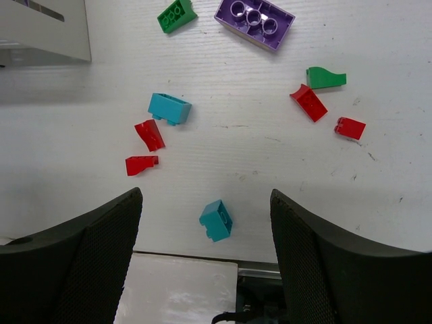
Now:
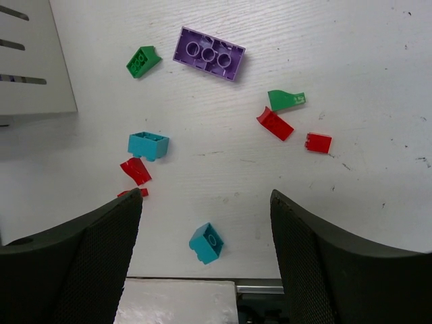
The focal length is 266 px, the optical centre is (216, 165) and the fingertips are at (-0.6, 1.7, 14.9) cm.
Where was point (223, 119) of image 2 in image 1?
[254, 91]
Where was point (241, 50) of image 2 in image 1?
[290, 19]
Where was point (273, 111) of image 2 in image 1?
[311, 88]
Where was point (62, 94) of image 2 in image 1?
[78, 38]
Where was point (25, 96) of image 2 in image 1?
[40, 29]
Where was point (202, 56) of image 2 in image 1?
[247, 18]
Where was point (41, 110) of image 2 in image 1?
[55, 49]
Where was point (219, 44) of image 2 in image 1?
[265, 8]
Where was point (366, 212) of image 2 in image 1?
[382, 204]
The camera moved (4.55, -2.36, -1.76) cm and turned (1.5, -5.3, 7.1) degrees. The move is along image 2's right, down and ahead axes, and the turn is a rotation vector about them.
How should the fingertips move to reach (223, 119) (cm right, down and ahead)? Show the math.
Match in image 1: (254, 91)
Lens distortion: small
With the camera's turn undone = (254, 91) rotated by (-1.5, 5.3, -7.1) degrees = (270, 92)
Shift in x = 270 - 223 = 47 px
Pixels from centre = 270 - 216 = 54 px
Depth = (focal length × move right - pixels from centre × move ahead) / shift = (266 × 4.55 - 54 × (-1.76)) / 47 = (1210.3 - (-95.04)) / 47 = 1305.34 / 47 = 27.8 cm
Right of the camera = (x - centre x) × depth / focal length = (223 - 216) × 27.8 / 266 = 0.7 cm
Down from the camera = (y - centre y) × depth / focal length = (119 - 165) × 27.8 / 266 = -4.8 cm
From the fingertips = (right, down, depth) - fingertips = (0.7, -4.8, 27.8) - (-0.6, 1.7, 14.9) = (1.3, -6.5, 12.9) cm
Is that point where the fingertips would close? no
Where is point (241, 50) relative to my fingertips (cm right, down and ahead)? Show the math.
Match in image 1: (290, 19)
Lens distortion: small
With the camera's turn undone = (290, 19) rotated by (-1.5, 5.3, -7.1) degrees = (297, 15)
Shift in x = 297 - 241 = 56 px
Pixels from centre = 297 - 216 = 81 px
Depth = (focal length × move right - pixels from centre × move ahead) / shift = (266 × 4.55 - 81 × (-1.76)) / 56 = (1210.3 - (-142.56)) / 56 = 1352.86 / 56 = 24.2 cm
Right of the camera = (x - centre x) × depth / focal length = (241 - 216) × 24.2 / 266 = 2.3 cm
Down from the camera = (y - centre y) × depth / focal length = (50 - 165) × 24.2 / 266 = -10.5 cm
From the fingertips = (right, down, depth) - fingertips = (2.3, -10.5, 24.2) - (-0.6, 1.7, 14.9) = (2.9, -12.2, 9.3) cm
Is that point where the fingertips would close? no
